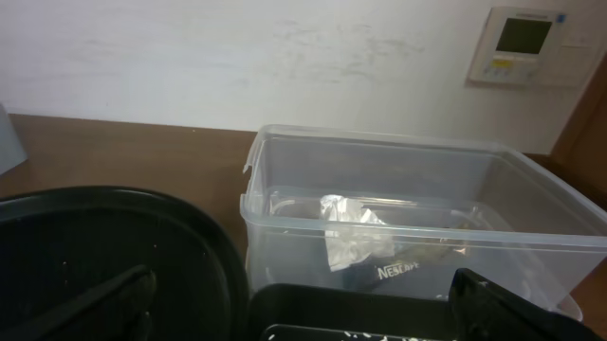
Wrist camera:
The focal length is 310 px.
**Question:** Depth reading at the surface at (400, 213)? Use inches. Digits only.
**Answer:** 16.2

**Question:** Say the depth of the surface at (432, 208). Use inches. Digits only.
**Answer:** 16.8

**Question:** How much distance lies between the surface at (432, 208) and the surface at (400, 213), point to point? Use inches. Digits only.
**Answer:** 2.1

